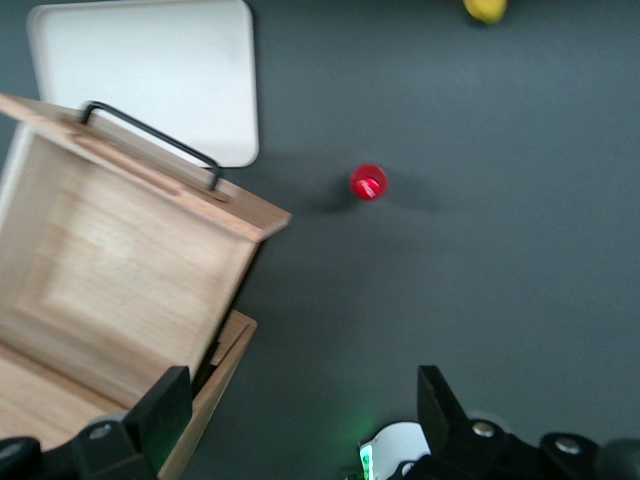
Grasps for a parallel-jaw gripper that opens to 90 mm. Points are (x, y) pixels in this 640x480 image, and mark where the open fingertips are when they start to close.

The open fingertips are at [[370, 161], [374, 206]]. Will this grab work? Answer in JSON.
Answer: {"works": true}

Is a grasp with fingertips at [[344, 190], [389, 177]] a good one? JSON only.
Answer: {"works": true}

